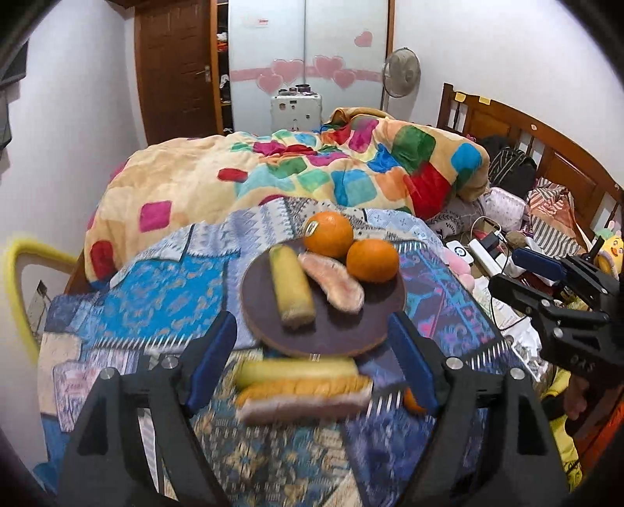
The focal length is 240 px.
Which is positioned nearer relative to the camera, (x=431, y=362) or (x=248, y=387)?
(x=431, y=362)

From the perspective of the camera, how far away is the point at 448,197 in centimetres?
58.2

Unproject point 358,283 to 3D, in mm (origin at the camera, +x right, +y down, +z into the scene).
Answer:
(57, 39, 296)

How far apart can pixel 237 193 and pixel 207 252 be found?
0.17m

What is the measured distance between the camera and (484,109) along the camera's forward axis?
947mm

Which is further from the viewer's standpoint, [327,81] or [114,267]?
[327,81]

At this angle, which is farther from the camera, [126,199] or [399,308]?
[126,199]

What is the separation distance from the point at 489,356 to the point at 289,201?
1.424ft

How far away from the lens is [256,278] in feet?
0.95

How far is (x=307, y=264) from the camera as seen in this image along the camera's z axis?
286 millimetres

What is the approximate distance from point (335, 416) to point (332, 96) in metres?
2.17

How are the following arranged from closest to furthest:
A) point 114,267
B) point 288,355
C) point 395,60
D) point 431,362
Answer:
point 431,362 < point 288,355 < point 114,267 < point 395,60

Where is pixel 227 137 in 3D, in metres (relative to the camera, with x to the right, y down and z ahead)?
(-0.340, -0.457, 0.842)

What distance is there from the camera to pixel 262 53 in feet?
4.54

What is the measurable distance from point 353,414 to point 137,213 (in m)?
0.62

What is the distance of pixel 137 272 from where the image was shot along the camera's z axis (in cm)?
36.0

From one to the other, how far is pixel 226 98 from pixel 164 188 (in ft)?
5.06

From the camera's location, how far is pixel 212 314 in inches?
10.42

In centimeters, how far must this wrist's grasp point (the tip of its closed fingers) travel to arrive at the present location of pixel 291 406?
8.2

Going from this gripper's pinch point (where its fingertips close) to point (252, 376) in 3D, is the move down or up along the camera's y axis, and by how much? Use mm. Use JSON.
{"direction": "down", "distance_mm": 73}

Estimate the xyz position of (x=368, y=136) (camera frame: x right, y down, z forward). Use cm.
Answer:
(20.5, -42.7, 79.9)

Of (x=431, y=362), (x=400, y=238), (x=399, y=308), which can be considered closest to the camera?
(x=431, y=362)

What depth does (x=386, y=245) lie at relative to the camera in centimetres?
26.1

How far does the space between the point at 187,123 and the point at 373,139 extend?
2.18 m

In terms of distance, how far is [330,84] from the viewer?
5.501 feet

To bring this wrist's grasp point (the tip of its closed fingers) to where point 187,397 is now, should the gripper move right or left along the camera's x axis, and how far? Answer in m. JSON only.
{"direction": "left", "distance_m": 0.040}

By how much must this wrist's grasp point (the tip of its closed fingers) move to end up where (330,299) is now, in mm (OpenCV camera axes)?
(18, 14, 113)
